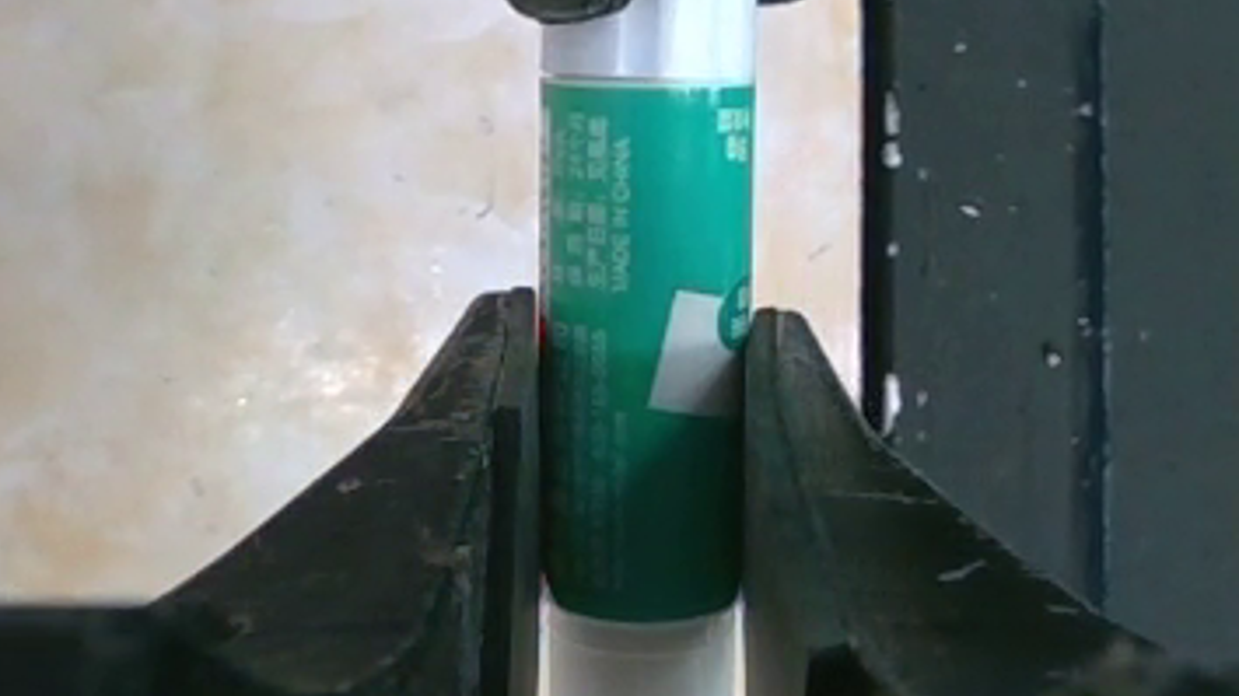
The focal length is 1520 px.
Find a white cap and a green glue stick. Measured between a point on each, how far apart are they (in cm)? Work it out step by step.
White cap: pixel (642, 669), depth ≈ 13.3 cm
Green glue stick: pixel (652, 68), depth ≈ 12.8 cm
Gap in the image plane ≈ 5.3 cm
Depth gap = 13.3 - 12.8 = 0.5 cm
Distance = sqrt(gap in the image plane^2 + depth gap^2) = sqrt(5.3^2 + 0.5^2) = 5.3 cm
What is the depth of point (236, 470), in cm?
29.4
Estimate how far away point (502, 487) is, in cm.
10.5
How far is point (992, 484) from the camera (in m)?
0.367
